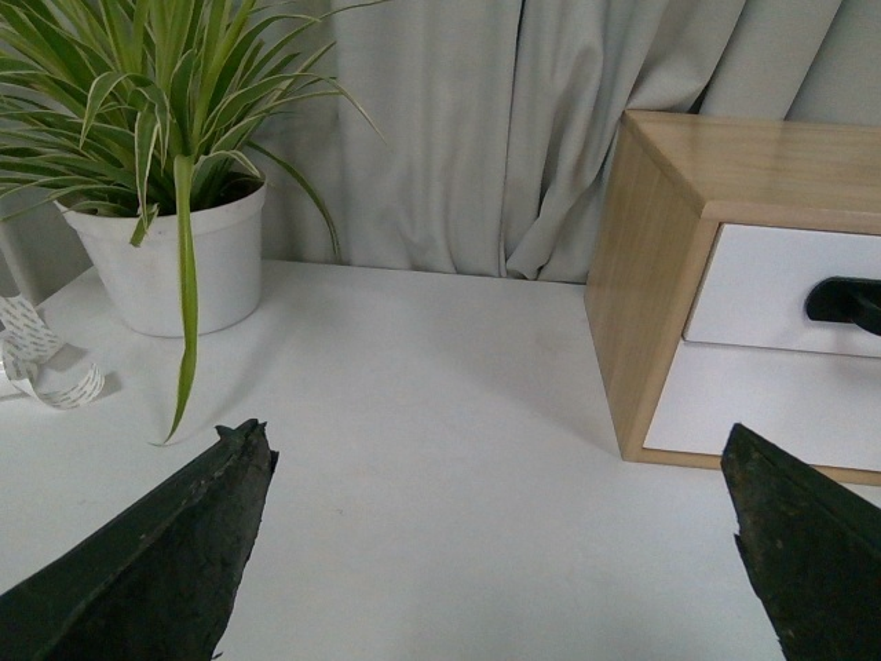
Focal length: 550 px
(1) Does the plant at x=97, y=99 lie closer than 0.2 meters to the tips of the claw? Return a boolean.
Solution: False
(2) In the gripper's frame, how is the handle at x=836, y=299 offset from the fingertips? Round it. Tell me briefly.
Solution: It's 0.22 meters right, 0.07 meters down and 0.20 meters forward.
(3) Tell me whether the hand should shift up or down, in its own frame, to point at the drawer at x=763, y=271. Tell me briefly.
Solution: Move down.
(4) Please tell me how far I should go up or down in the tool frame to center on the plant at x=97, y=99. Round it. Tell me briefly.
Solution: Shift 0.03 meters up.
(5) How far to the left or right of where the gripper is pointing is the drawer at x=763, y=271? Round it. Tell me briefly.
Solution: Just about 0.18 meters right.
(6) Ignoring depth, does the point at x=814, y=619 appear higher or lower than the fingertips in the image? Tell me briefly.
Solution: In the image, the point at x=814, y=619 appears lower than the fingertips.
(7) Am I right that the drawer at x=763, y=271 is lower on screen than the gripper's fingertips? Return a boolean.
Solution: False.
